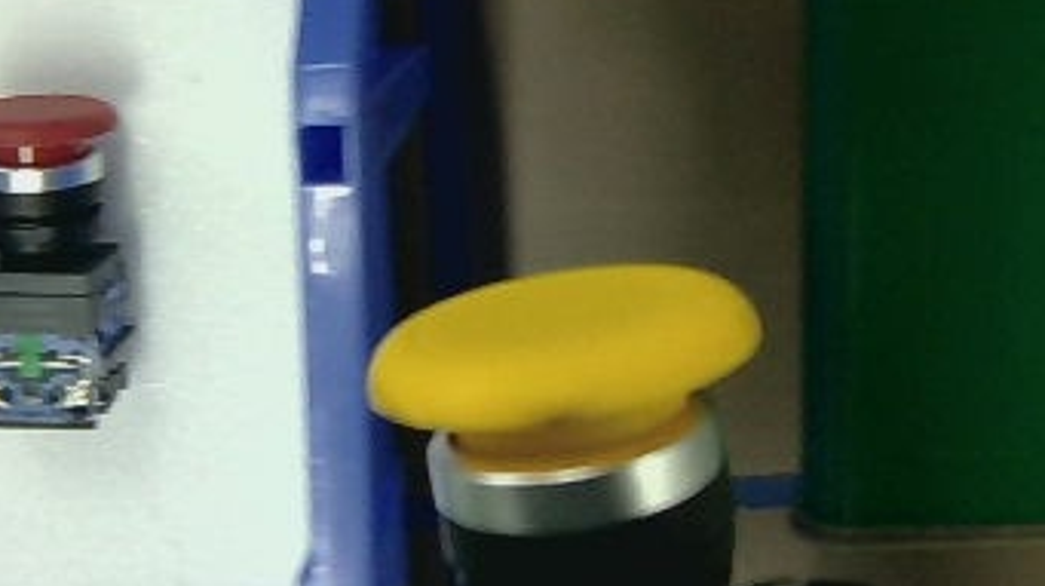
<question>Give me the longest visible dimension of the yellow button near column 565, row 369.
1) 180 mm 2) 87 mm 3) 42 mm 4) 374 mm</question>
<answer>3</answer>
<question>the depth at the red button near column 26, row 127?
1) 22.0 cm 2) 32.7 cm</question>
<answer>2</answer>
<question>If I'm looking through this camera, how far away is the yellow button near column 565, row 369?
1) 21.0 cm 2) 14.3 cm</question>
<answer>2</answer>
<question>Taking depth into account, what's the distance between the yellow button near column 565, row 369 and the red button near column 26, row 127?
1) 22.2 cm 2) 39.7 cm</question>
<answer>1</answer>
